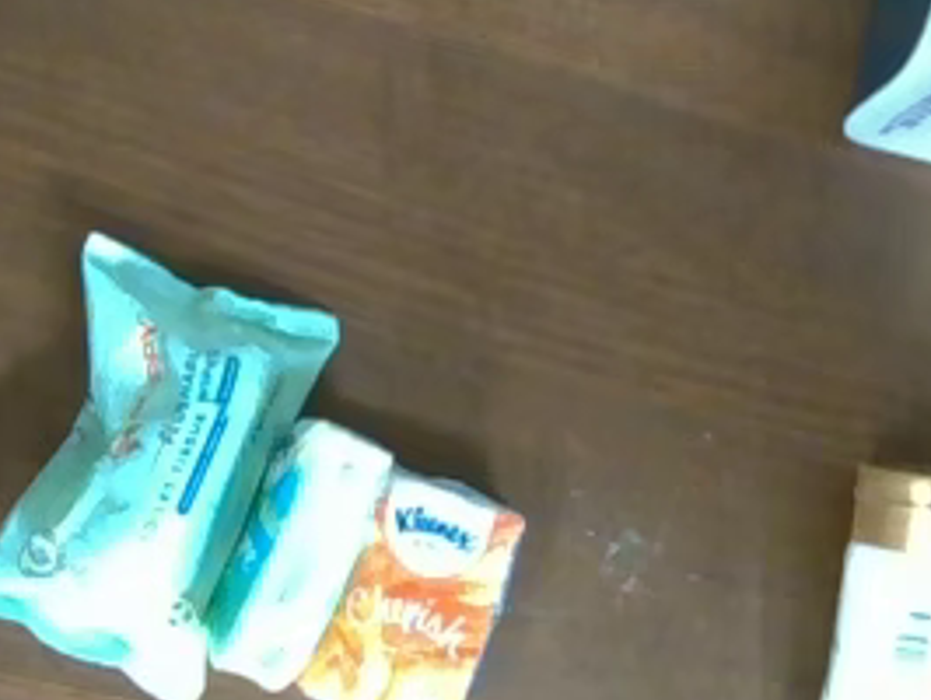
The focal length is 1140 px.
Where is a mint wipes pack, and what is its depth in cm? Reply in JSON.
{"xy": [99, 572], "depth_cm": 32.0}
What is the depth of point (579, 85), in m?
0.396
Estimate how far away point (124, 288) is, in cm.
34.2
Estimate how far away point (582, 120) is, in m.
0.395
